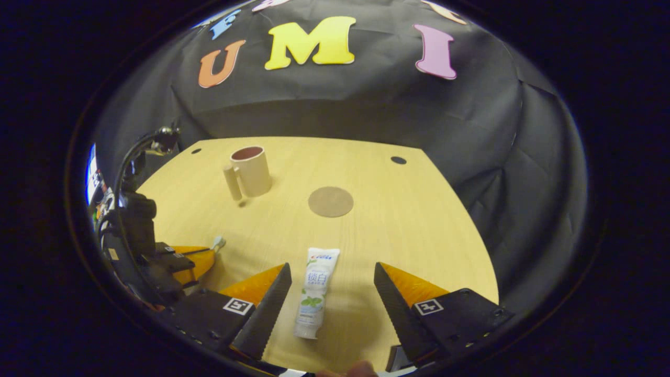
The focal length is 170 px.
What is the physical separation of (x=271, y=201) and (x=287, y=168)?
0.138m

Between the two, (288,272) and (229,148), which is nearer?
(288,272)

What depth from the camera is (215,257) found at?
20.0 cm

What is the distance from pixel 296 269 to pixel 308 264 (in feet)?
0.068

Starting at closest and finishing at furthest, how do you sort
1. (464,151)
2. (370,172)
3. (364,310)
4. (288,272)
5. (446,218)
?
1. (288,272)
2. (364,310)
3. (446,218)
4. (370,172)
5. (464,151)

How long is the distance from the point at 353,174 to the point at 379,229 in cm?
18.4

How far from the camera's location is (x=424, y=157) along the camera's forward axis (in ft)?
1.775

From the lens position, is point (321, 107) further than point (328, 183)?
Yes

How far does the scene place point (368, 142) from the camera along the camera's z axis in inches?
23.69

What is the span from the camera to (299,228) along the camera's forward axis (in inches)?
10.60

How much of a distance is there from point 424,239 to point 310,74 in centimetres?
65.9

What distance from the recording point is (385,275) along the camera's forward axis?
0.120 metres

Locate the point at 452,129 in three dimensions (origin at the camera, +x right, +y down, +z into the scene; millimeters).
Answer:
(449, -280, 486)

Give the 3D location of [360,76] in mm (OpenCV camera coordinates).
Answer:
(87, -456, 443)

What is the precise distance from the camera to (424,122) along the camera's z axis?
0.510 meters

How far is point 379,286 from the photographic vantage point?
127 millimetres

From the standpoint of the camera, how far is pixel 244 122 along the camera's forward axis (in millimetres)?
585

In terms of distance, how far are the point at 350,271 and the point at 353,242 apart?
0.056 metres

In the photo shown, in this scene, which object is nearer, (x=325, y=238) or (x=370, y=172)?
(x=325, y=238)

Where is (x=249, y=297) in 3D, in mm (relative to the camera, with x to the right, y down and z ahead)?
(-55, 76, 78)

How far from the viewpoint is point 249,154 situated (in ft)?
1.050

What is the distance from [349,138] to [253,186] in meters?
0.435

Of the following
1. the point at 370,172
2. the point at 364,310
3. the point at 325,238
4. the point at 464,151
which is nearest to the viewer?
the point at 364,310
